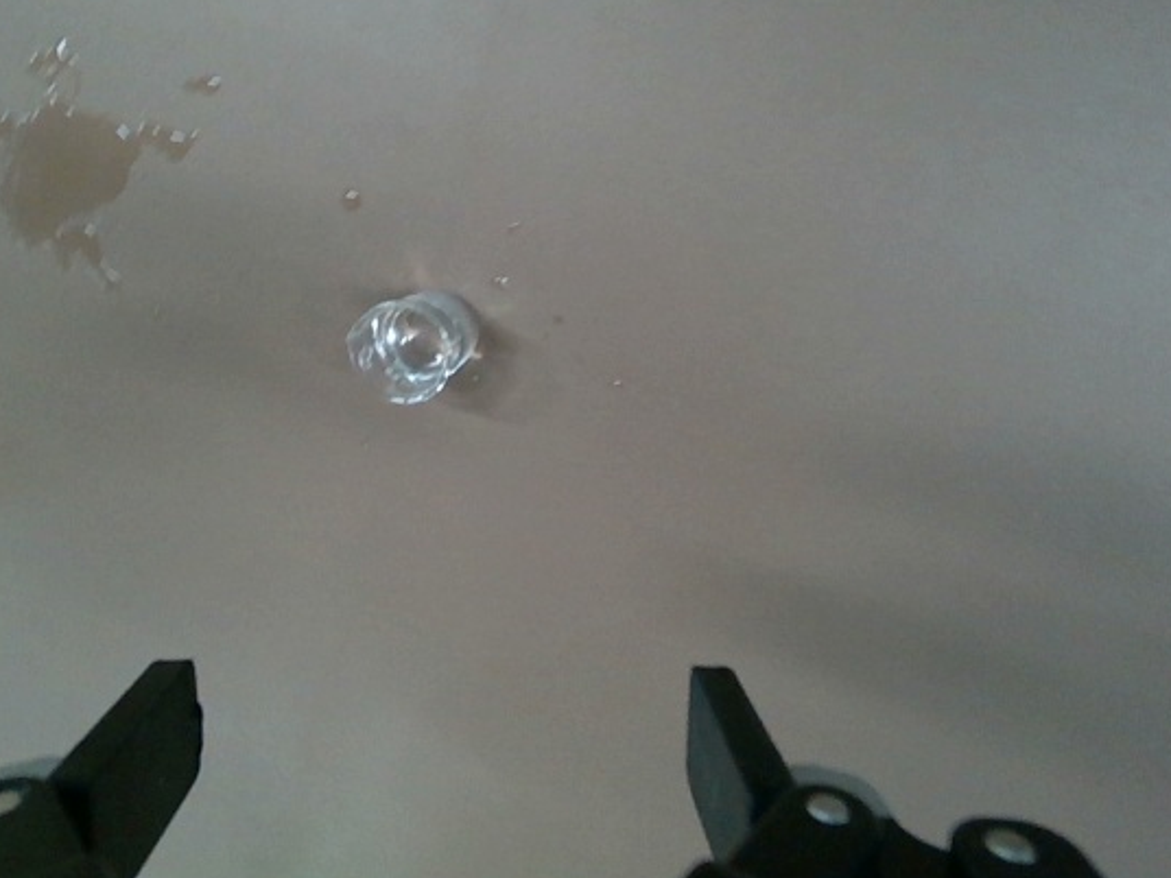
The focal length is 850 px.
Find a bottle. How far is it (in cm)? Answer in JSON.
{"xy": [409, 341], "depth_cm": 44.0}
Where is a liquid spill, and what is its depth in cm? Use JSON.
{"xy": [75, 156], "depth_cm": 47.5}
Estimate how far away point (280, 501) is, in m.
0.49
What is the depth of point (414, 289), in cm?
44.3
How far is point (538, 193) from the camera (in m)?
0.42
